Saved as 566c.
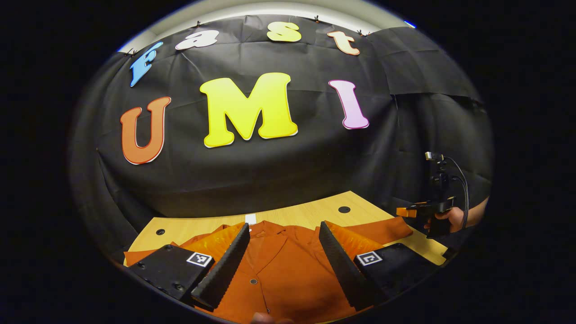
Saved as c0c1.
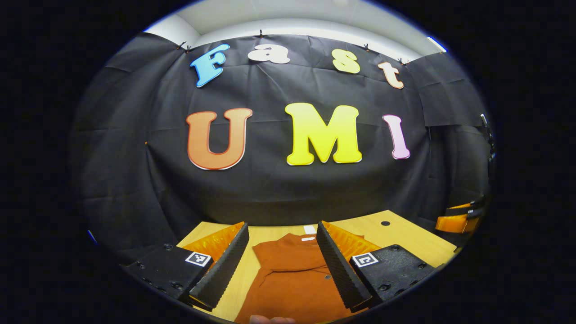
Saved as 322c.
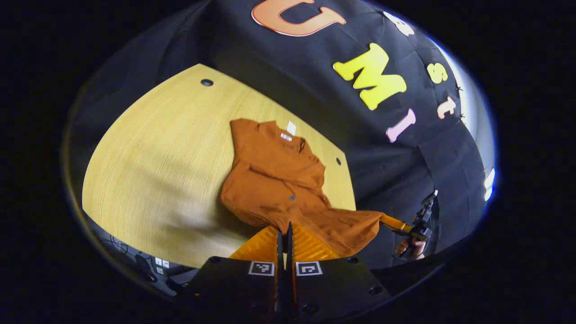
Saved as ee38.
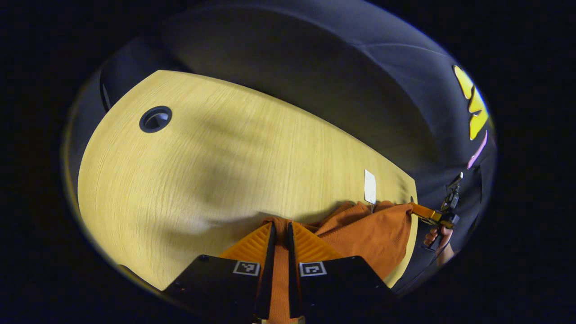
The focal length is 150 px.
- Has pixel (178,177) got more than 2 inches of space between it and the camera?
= yes
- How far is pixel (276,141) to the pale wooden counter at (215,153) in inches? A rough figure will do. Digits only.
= 4
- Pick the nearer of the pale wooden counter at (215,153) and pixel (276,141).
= pale wooden counter at (215,153)
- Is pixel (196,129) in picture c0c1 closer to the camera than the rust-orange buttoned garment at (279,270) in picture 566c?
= no
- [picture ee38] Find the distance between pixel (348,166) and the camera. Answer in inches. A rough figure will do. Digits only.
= 11
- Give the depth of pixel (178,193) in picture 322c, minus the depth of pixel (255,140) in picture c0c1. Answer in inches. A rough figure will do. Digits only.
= -13
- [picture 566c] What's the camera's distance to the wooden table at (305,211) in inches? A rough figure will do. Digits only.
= 22
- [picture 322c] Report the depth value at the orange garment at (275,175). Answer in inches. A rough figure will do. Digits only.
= 17
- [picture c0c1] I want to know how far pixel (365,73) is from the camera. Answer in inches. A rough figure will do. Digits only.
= 23
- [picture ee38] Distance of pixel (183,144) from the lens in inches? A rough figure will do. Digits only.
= 6
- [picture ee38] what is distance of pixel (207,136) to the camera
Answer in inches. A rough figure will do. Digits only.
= 7
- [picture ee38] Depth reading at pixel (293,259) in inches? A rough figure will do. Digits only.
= 3
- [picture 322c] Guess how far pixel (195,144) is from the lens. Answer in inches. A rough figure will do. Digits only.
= 13
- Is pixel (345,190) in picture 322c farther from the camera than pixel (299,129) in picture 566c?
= yes
